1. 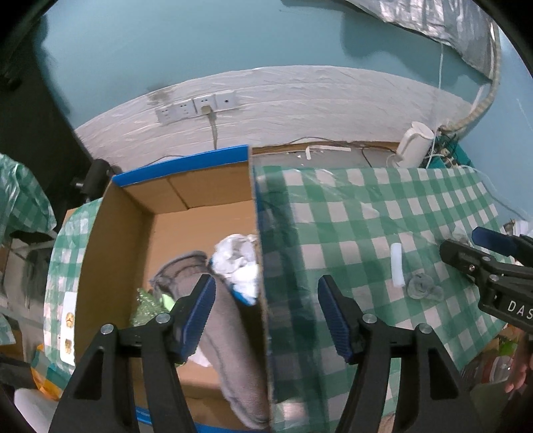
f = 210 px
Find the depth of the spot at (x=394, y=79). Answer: Around 0.553 meters.
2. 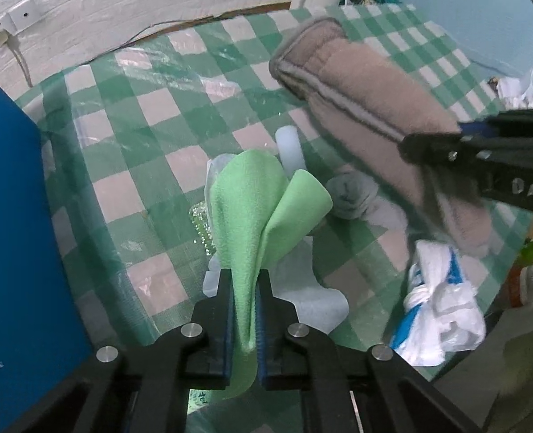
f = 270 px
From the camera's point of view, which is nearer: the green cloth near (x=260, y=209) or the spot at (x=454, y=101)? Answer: The green cloth near (x=260, y=209).
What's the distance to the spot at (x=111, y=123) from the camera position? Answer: Around 0.187 meters.
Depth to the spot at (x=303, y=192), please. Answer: Around 0.140 meters.
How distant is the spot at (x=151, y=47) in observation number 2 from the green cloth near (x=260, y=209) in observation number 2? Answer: Around 0.211 meters.
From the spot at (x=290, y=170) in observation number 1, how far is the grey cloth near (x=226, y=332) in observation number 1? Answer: Around 0.267 meters.
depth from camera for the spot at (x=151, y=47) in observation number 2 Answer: Around 0.210 meters.
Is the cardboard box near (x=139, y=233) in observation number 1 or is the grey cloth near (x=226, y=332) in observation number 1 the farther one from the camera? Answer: The cardboard box.
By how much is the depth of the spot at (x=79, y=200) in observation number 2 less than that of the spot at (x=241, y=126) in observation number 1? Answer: 0.617 meters.
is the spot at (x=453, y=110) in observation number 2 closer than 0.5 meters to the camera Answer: Yes.
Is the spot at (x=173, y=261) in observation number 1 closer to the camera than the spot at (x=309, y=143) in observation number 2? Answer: Yes.
